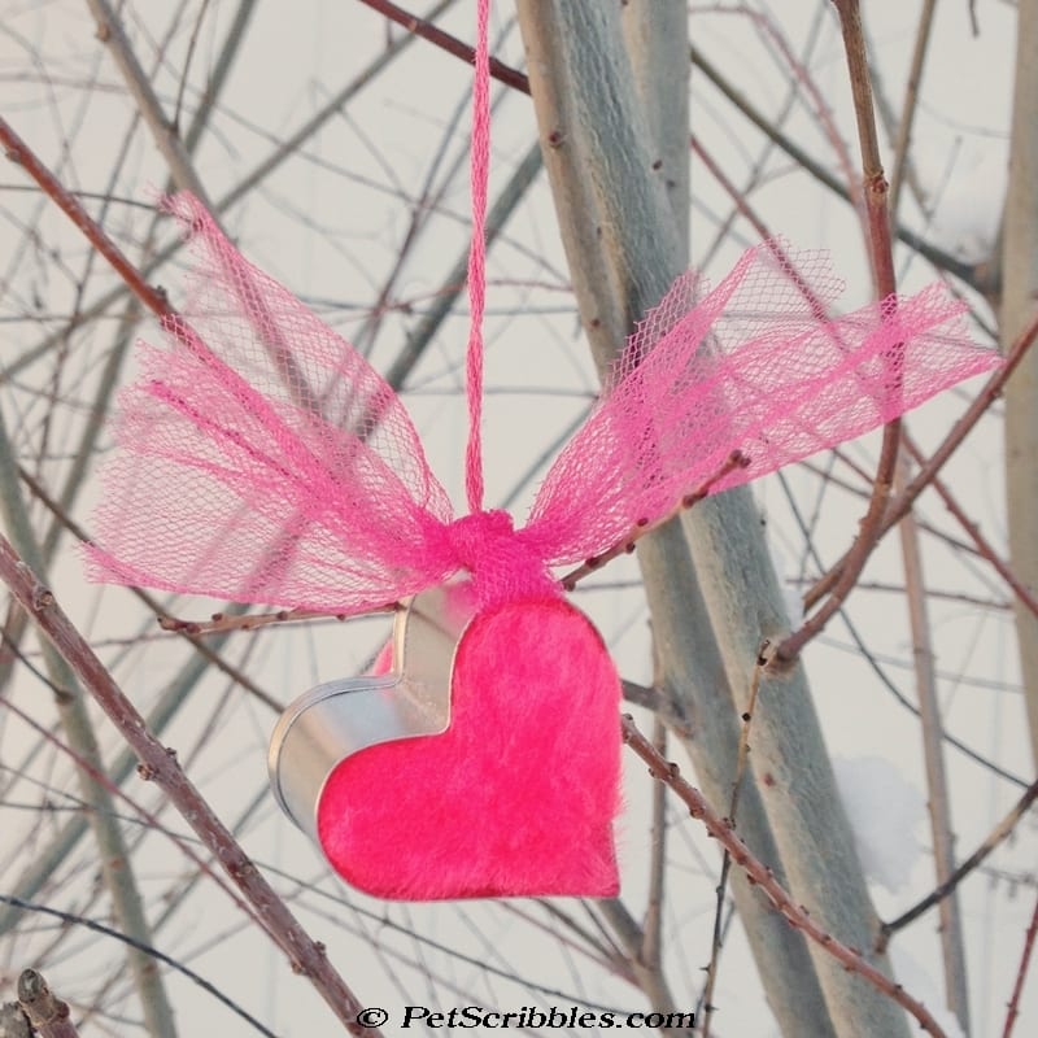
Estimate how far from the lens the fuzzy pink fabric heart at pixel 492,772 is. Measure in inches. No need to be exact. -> 16 inches.
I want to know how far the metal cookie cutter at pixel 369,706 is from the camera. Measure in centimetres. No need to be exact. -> 39 centimetres.
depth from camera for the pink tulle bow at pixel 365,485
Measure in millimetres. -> 410 millimetres.
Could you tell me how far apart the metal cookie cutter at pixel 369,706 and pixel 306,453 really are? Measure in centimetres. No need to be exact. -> 5 centimetres.
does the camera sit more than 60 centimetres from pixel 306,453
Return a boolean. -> False
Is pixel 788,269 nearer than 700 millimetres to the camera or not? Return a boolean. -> True
